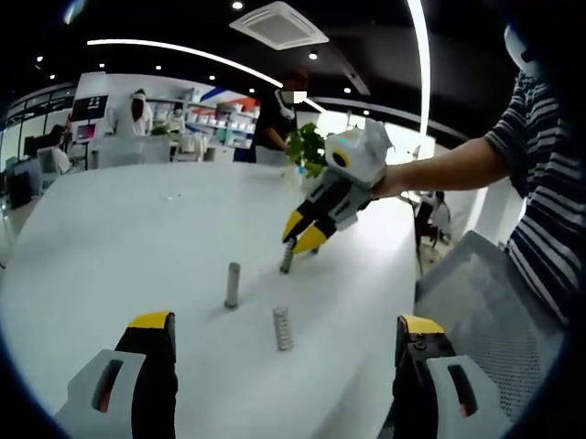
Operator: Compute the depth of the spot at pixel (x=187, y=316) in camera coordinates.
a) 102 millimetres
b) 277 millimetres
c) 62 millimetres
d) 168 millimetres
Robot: d
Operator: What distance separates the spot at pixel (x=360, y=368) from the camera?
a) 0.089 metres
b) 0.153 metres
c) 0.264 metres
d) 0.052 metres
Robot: b
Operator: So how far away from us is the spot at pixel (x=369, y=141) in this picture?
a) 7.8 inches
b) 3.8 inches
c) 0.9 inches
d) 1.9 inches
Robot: a
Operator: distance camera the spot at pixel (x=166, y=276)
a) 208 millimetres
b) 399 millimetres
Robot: a
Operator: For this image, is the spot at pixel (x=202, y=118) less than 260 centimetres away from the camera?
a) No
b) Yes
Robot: a
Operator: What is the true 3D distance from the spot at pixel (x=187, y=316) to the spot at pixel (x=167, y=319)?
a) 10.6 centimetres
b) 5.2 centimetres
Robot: a
